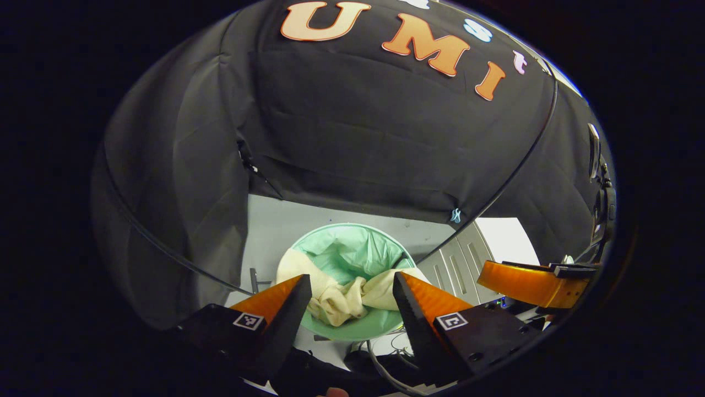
Q: Guess how far the surface at <224, 160> is from the lens.
(A) 313.0 cm
(B) 29.5 cm
(C) 142.5 cm
(D) 64.9 cm
A: D
Q: does the camera sit more than 40 cm from the surface at <265, 264>
(A) Yes
(B) No
A: A
Q: If I'm looking through this camera, how far away is the surface at <496, 210>?
(A) 69.1 cm
(B) 26.9 cm
(C) 43.1 cm
A: A
Q: What's the depth of the surface at <453, 195> in this frame?
(A) 89.7 cm
(B) 128.2 cm
(C) 44.0 cm
(D) 62.8 cm
A: A
Q: Please report the distance between the lens and the surface at <357, 152>.
(A) 78.1 cm
(B) 42.4 cm
A: A
Q: distance from camera to the surface at <418, 172>?
(A) 83.5 cm
(B) 18.2 cm
(C) 39.0 cm
A: A
Q: Can you tell how far the surface at <216, 232> is from the camera?
(A) 129.2 cm
(B) 64.1 cm
A: B
